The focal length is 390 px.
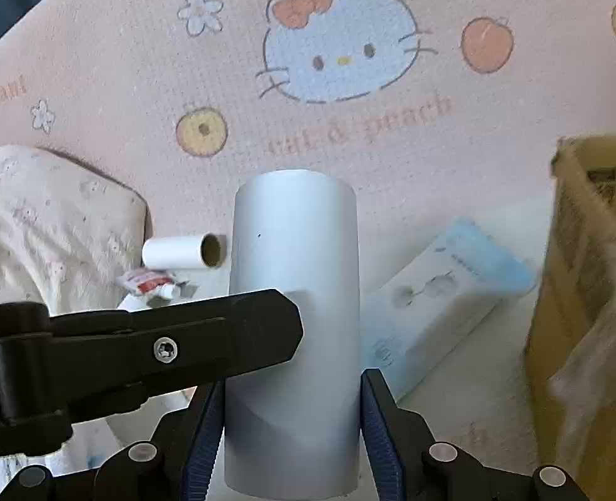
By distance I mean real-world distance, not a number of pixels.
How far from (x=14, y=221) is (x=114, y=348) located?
0.501m

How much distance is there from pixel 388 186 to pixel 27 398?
0.418 meters

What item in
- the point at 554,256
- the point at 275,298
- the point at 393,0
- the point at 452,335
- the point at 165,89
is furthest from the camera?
the point at 165,89

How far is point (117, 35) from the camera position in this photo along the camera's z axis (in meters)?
0.386

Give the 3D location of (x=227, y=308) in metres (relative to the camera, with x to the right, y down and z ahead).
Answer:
(-0.019, 0.013, 0.088)

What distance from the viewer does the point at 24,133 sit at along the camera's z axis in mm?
480

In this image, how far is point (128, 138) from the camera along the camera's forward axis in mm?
466

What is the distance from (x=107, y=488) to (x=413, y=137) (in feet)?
1.406

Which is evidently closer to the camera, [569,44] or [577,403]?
[577,403]

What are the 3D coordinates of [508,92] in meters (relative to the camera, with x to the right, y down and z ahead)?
(0.229, -0.182, 0.370)

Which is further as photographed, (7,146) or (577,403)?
(7,146)

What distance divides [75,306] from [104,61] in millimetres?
320

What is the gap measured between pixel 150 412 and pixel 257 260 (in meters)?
0.317

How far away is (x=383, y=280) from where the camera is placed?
1.215ft

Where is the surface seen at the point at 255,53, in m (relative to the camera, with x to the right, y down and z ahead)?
(-0.057, -0.226, 0.396)

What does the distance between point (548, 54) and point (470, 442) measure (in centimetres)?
41.0

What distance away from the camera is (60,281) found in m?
0.405

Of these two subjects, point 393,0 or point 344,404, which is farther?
point 393,0

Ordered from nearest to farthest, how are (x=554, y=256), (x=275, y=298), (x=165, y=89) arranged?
1. (x=275, y=298)
2. (x=554, y=256)
3. (x=165, y=89)

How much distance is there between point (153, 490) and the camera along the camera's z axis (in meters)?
0.065

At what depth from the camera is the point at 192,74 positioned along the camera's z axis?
1.340ft

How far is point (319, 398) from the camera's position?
10.0 centimetres

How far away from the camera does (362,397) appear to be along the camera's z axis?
0.111m
